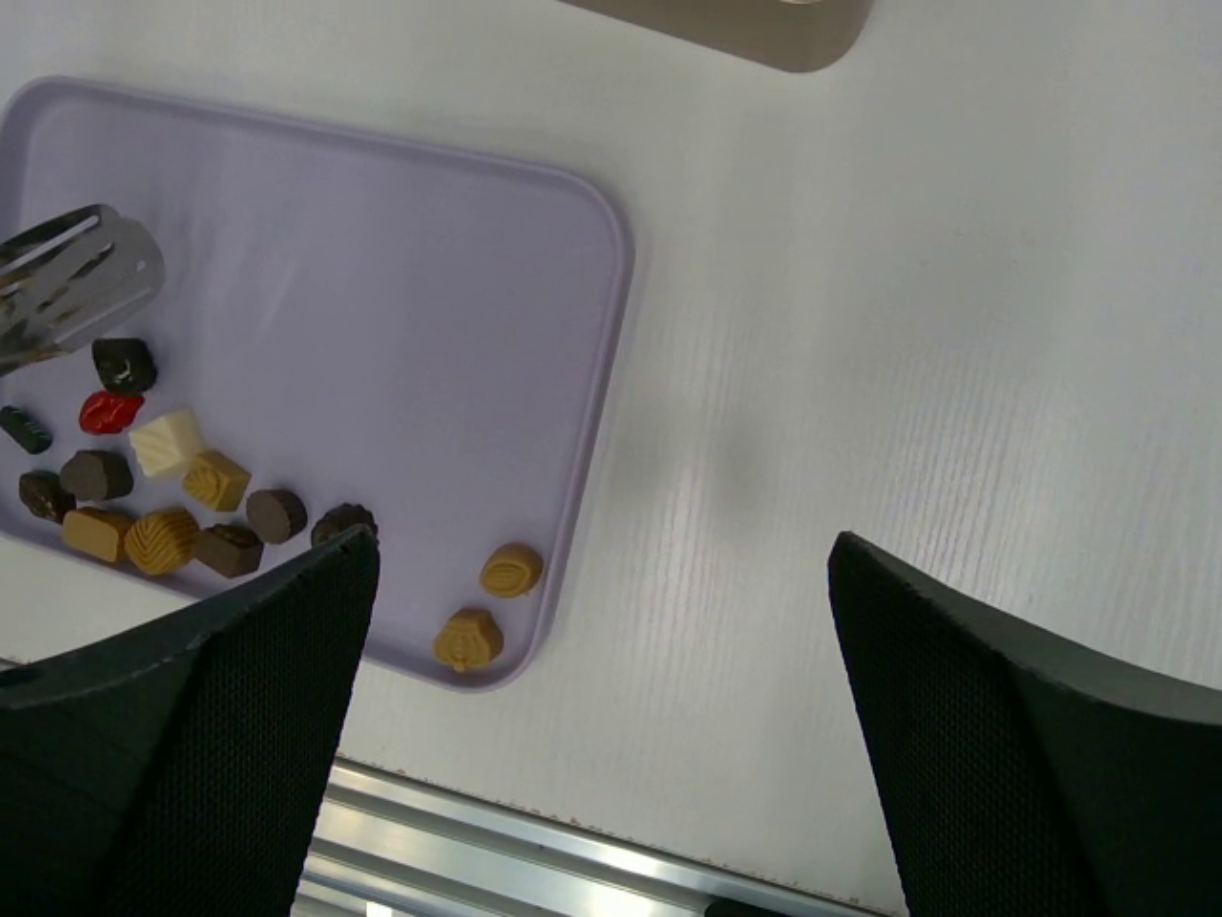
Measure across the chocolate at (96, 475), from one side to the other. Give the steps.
Physical span ≈ 2.3 cm
Edge pixels: (96, 451), (96, 501)
Span in the image = 501 − 451 = 50 px
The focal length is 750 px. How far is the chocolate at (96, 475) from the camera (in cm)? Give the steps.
Depth = focal length × physical span ÷ span in the image = 750 × 2.3 ÷ 50 = 34.5 cm
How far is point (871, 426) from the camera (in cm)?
28.5
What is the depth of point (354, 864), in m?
0.35
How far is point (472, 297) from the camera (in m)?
0.31
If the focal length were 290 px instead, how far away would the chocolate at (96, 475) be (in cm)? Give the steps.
Depth = focal length × physical span ÷ span in the image = 290 × 2.3 ÷ 50 = 13.3 cm
